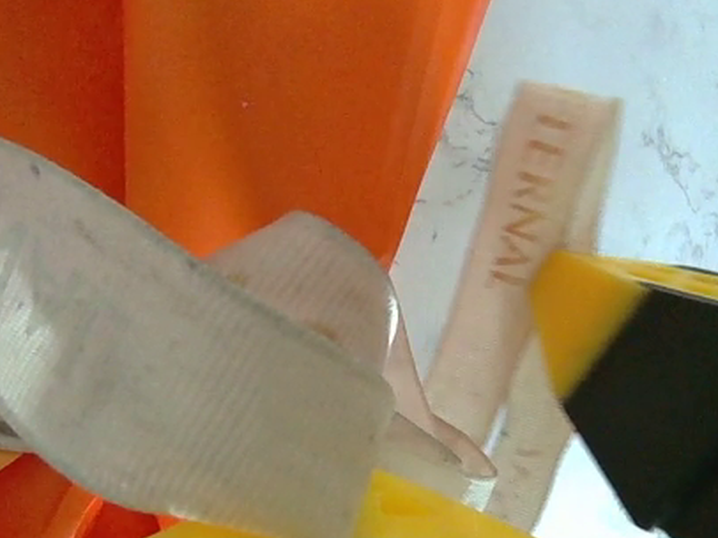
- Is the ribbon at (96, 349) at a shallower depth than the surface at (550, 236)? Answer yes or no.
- Yes
